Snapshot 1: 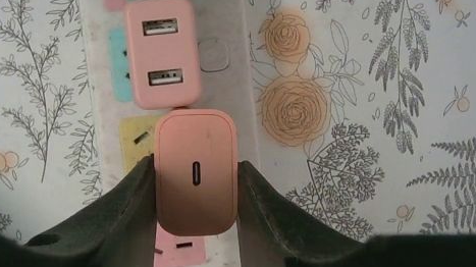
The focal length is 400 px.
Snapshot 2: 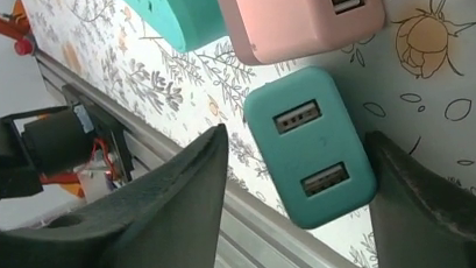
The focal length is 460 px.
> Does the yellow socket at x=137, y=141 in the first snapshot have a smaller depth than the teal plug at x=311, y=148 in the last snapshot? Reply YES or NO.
NO.
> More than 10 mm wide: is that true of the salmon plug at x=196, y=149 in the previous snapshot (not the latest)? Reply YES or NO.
YES.
